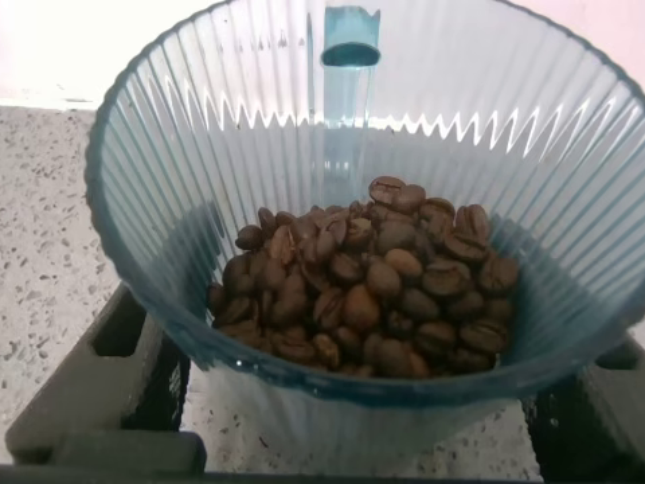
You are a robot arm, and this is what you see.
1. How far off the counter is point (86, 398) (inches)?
3.1 inches
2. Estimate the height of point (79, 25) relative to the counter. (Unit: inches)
1.8 inches
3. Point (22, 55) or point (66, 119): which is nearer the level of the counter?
point (66, 119)
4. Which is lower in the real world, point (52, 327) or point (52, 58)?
point (52, 327)
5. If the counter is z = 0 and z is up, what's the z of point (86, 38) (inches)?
1.6 inches
